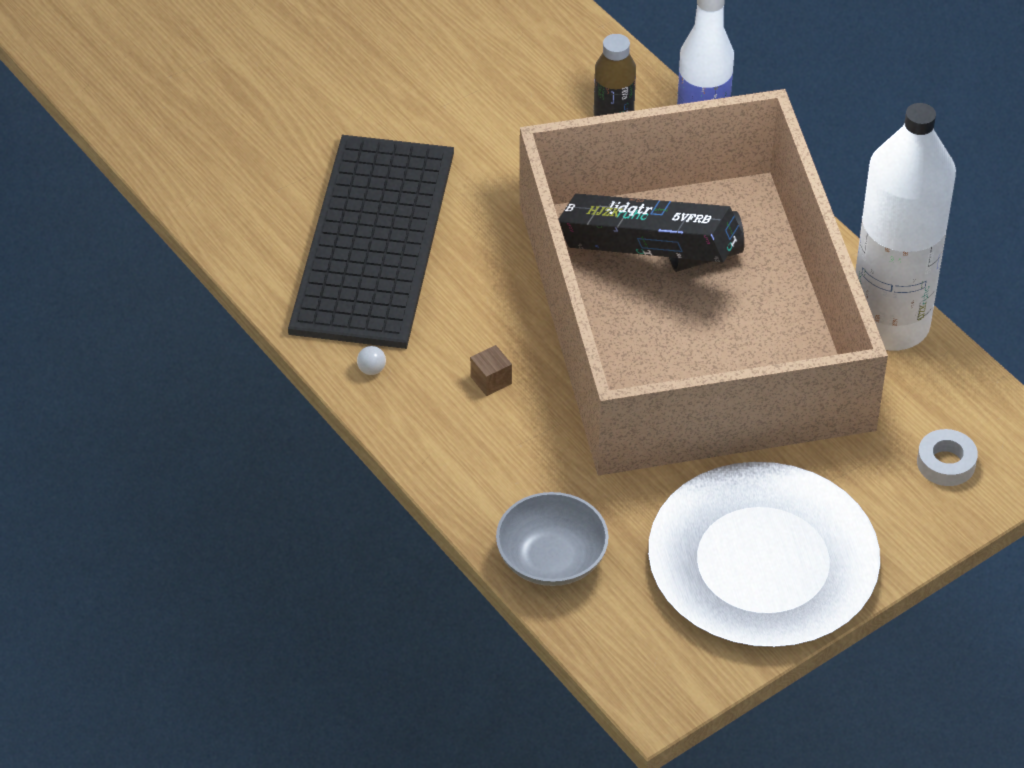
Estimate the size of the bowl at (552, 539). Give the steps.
True size ≈ 11.2 cm
Opposite edges: (496, 539), (607, 539)
Size in the image = 607 − 496 = 111 px
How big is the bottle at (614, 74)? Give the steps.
True size ≈ 9.4 cm
Opposite edges: (614, 113), (616, 34)
Size in the image = √((616 − 614)² + (113 − 34)²) = 79 px
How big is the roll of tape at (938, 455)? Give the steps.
True size ≈ 5.9 cm
Opposite edges: (918, 451), (975, 463)
Size in the image = √((975 − 918)² + (463 − 451)²) = 58 px
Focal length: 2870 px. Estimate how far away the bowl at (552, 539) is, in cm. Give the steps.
Depth = focal length × true size ÷ size in the image = 2870 × 11.2 ÷ 111 = 289.6 cm
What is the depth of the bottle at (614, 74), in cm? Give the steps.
Depth = focal length × true size ÷ size in the image = 2870 × 9.4 ÷ 79 = 341.5 cm
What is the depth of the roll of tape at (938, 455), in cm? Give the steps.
Depth = focal length × true size ÷ size in the image = 2870 × 5.9 ÷ 58 = 291.9 cm
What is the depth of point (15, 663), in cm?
362.6
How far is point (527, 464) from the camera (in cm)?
298.3
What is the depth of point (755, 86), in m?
4.311
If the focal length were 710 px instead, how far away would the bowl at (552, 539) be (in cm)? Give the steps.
Depth = focal length × true size ÷ size in the image = 710 × 11.2 ÷ 111 = 71.6 cm
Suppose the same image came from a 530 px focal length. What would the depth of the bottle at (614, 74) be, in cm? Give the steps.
Depth = focal length × true size ÷ size in the image = 530 × 9.4 ÷ 79 = 63.1 cm
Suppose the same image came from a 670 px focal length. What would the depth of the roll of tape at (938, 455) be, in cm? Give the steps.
Depth = focal length × true size ÷ size in the image = 670 × 5.9 ÷ 58 = 68.2 cm
